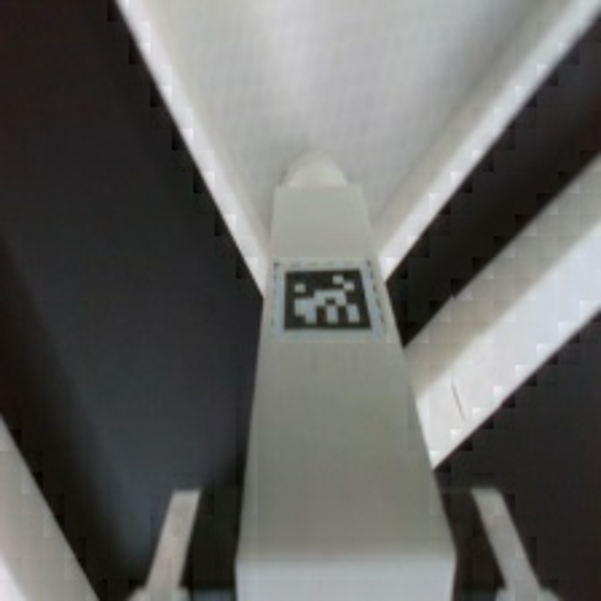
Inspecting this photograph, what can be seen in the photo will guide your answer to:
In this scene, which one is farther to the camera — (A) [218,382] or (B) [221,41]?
(A) [218,382]

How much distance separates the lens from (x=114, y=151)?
0.188m

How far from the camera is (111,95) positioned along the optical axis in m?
0.183

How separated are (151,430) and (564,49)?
0.713ft

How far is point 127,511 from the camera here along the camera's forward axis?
0.720ft

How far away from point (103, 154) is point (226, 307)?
0.216 ft

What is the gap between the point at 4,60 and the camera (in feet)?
0.586

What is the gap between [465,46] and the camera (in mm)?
184

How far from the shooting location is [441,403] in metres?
0.183

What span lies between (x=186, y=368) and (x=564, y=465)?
200 millimetres

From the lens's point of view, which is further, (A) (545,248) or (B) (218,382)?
(B) (218,382)

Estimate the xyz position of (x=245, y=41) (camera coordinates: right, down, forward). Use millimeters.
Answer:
(-25, -60, 179)

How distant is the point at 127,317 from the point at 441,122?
154 mm

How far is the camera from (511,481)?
227 millimetres

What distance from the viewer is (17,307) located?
19.8 cm

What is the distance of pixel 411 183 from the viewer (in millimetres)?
192

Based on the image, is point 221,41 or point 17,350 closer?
point 221,41

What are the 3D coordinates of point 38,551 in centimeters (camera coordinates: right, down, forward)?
(-12.5, 6.8, 20.0)

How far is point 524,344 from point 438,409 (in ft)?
0.127

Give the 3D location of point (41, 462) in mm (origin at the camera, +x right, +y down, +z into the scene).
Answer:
(-131, 47, 212)

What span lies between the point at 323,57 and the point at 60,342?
0.471ft
